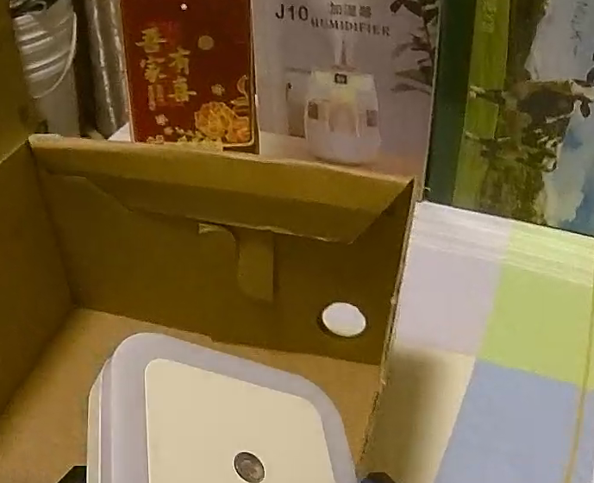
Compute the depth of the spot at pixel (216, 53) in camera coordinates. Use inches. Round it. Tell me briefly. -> Roughly 19 in from the viewpoint.
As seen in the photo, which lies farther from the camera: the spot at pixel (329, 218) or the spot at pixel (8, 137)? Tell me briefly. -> The spot at pixel (8, 137) lies farther out.
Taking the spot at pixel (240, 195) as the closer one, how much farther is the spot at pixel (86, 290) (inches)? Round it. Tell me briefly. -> 3 in behind.
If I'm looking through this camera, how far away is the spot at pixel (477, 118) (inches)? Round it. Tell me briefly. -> Estimated at 18 in.
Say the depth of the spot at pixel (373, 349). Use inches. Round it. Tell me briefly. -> It's 14 in away.
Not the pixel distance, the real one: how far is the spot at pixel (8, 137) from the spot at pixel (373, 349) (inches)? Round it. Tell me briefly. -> Best guess: 44 in.
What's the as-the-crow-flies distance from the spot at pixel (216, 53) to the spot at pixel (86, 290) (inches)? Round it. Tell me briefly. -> Around 8 in.
